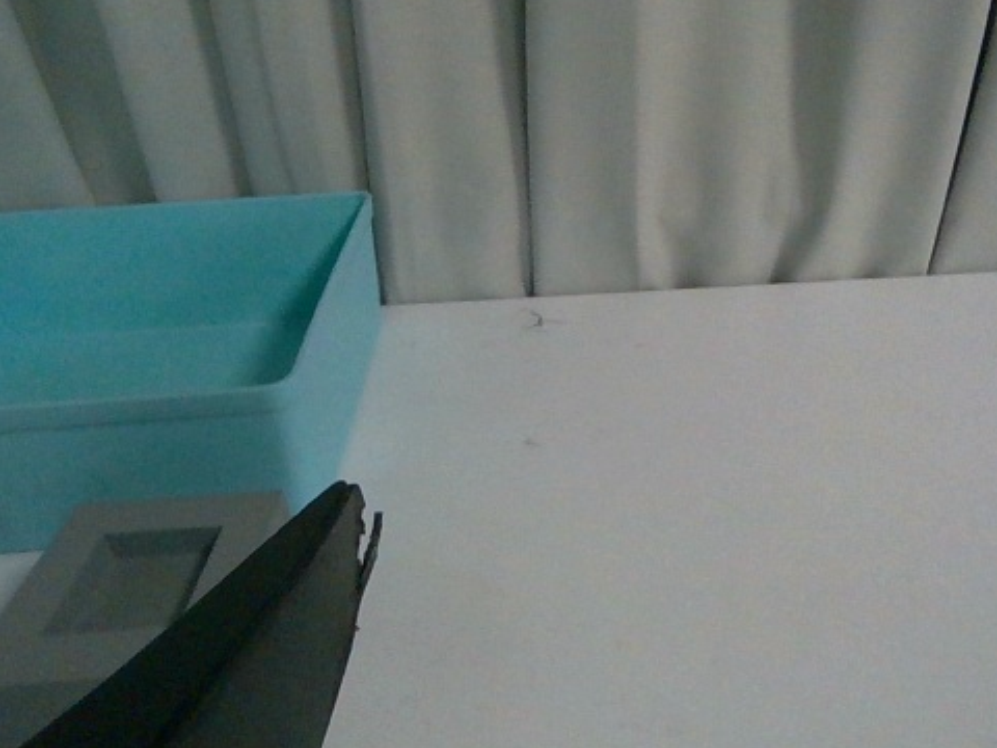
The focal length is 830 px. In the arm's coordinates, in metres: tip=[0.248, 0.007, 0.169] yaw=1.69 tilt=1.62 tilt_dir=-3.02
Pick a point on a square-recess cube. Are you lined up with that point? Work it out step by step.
Square-recess cube: pixel (109, 593)
Spot straight below the gripper: below the picture
Gap right in the picture ≈ -0.218 m
Gap up in the picture ≈ 0.166 m
Picture right, in the arm's axes = (cos(yaw), sin(yaw)) = (cos(1.69), sin(1.69)) = (-0.119, 0.993)
Picture up, in the arm's axes = (-sin(yaw), cos(yaw)) = (-0.993, -0.119)
Move = gap right * picture right + gap up * picture up = -0.218 * (-0.119, 0.993) + 0.166 * (-0.993, -0.119) = (-0.139, -0.236) m
Target = tip + move = (0.248, 0.007) + (-0.139, -0.236) = (0.109, -0.229) m
Distance to move = sqrt((-0.139)^2 + (-0.236)^2) = 0.274 m
Lined up (within 0.02 m)? 0.274 >= 0.02, so no
